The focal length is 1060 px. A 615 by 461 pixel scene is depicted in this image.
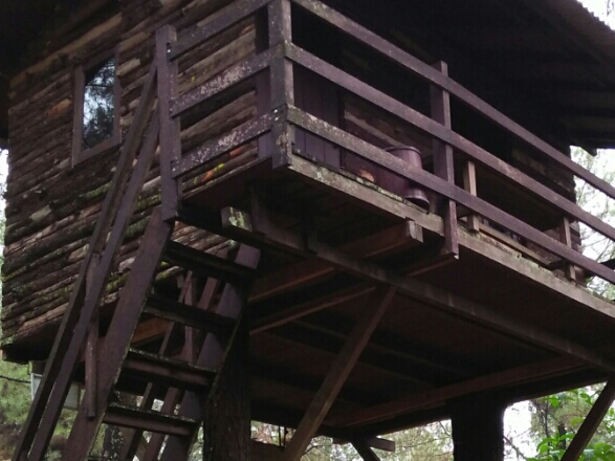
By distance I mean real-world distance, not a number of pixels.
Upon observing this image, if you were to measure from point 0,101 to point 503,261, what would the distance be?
6.81 metres

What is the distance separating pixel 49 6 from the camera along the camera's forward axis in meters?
10.8

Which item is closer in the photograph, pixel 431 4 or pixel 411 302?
pixel 411 302

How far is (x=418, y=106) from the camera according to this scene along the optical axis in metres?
9.37

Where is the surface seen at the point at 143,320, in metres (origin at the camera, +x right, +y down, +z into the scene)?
(-1.33, 0.74, 8.72)

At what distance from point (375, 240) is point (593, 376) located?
340cm

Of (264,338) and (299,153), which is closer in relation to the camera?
(299,153)

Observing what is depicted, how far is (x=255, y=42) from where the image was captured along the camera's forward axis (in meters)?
7.99

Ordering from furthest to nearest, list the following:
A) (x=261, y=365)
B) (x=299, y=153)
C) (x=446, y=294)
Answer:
(x=261, y=365) → (x=446, y=294) → (x=299, y=153)

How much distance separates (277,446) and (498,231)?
8.95ft

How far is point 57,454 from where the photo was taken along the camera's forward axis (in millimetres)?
21707

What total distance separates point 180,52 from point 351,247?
65.4 inches

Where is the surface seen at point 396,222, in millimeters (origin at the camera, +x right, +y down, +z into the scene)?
(556, -46, 6592)

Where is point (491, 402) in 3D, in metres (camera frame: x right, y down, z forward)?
(1.75, 1.63, 9.86)

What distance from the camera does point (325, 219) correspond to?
687 cm

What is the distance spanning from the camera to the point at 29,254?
9.72 metres

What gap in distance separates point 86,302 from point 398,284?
7.12 ft

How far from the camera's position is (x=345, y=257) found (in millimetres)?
6831

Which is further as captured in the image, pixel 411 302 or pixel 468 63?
pixel 468 63

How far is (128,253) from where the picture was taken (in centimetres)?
853

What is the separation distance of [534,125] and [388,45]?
4.36m

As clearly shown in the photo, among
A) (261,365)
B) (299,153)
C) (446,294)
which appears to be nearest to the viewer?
(299,153)

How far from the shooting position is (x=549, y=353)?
8930mm
